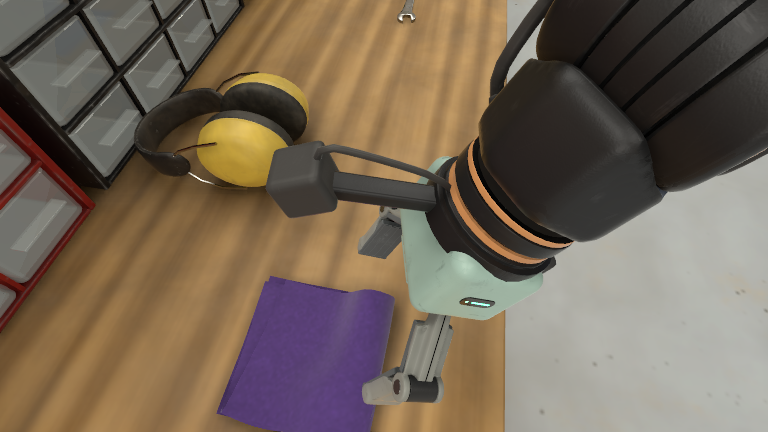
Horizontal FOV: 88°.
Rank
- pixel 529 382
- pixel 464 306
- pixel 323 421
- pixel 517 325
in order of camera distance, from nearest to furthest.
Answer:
pixel 464 306, pixel 323 421, pixel 529 382, pixel 517 325

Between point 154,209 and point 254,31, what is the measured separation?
34.6 cm

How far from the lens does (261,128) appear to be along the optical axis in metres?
0.38

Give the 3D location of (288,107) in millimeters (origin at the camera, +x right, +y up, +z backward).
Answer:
(-100, 114, -419)

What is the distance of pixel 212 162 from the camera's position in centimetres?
39.4

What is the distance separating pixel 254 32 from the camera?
620 mm

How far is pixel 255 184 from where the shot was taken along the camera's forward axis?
416mm

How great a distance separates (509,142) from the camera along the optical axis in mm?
142

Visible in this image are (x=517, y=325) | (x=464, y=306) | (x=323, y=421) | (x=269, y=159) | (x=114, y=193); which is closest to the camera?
(x=464, y=306)

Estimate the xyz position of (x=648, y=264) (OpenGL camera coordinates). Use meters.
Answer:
(0.926, -0.170, -1.398)

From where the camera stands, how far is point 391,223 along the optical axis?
287 millimetres

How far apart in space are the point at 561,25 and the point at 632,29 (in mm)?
21

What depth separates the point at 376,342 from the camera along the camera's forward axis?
322 mm

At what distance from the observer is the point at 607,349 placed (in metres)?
1.23

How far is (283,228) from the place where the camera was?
1.340ft

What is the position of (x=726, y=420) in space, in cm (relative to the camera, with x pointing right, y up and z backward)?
(95.5, -57.0, -111.4)

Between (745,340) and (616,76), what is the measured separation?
5.261ft

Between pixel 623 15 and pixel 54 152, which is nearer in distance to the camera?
pixel 623 15

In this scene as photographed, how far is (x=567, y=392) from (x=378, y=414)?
106.5cm

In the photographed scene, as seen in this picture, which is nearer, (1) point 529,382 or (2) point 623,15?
(2) point 623,15

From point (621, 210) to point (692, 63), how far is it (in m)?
0.05

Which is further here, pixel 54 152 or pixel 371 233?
pixel 54 152

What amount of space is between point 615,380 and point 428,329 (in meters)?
1.24
